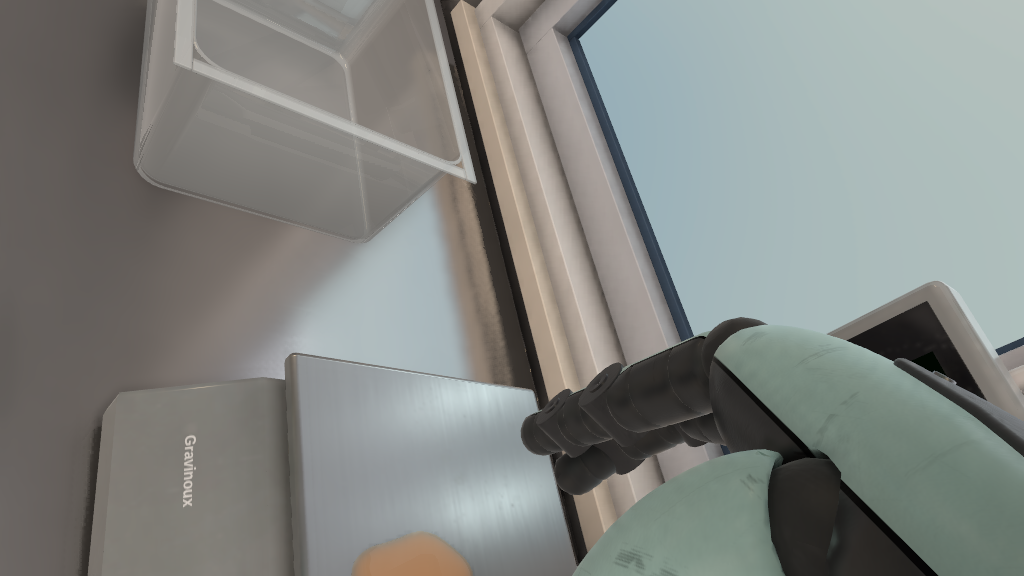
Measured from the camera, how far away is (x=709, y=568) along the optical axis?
2.80 inches

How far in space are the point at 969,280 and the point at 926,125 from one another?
14.5cm

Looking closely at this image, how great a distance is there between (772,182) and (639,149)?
190 millimetres

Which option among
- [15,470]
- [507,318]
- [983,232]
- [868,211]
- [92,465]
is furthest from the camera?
[507,318]

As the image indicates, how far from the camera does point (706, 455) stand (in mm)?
651

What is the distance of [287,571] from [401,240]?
1.357ft

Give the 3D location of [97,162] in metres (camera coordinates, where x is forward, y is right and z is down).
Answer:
(0.556, -0.334, -0.101)

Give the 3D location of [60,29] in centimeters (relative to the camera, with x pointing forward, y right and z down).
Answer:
(59.9, -39.1, -22.4)

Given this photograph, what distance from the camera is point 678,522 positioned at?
7.5 cm

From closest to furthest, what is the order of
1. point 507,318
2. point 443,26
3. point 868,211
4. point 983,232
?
point 983,232 < point 868,211 < point 507,318 < point 443,26

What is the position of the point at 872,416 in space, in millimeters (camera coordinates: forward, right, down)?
(74, 39, 14)

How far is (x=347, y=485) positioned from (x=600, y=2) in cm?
75.5

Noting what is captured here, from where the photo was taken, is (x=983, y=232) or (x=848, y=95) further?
(x=848, y=95)

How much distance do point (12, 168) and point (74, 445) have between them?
21.8 cm

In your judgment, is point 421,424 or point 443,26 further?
point 443,26

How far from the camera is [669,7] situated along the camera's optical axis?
2.817 feet

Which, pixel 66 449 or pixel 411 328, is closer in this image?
pixel 66 449

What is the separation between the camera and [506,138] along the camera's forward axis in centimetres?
89.3

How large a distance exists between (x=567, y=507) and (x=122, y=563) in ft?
1.43

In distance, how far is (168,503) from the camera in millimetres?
407

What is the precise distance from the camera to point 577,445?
0.17m

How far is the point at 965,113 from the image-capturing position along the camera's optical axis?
0.58m

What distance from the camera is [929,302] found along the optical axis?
400mm
